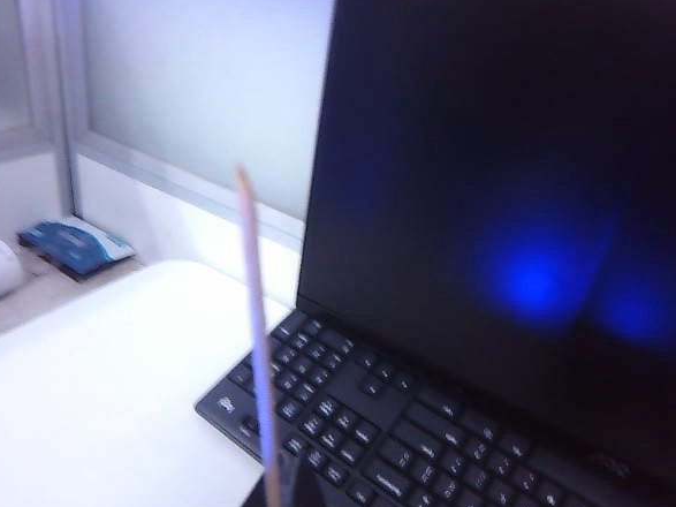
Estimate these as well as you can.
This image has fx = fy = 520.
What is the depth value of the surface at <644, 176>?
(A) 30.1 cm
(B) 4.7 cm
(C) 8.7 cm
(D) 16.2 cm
A

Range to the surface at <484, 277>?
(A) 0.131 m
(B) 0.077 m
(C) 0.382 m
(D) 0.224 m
C

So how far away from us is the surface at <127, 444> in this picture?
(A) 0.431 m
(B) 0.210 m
A

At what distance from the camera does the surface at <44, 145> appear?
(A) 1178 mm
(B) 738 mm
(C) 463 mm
B

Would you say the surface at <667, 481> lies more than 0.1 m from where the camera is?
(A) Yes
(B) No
A

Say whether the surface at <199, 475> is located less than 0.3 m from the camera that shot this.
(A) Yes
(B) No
B

